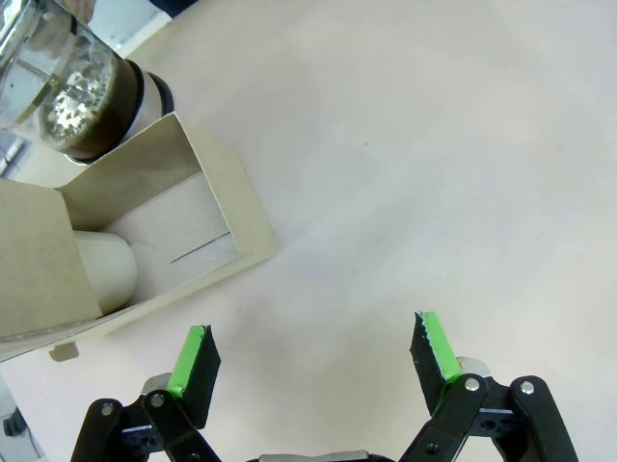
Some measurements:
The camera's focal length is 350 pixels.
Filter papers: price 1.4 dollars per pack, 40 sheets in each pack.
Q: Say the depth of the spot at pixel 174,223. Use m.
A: About 0.260 m
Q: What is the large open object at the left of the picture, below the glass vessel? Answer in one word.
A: Box
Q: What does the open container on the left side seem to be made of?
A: Cardboard
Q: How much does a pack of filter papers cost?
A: 1.4 dollars
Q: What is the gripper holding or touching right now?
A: The gripper isn't holding anything.
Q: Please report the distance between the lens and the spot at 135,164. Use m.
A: About 0.194 m
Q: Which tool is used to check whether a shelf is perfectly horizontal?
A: A spirit level
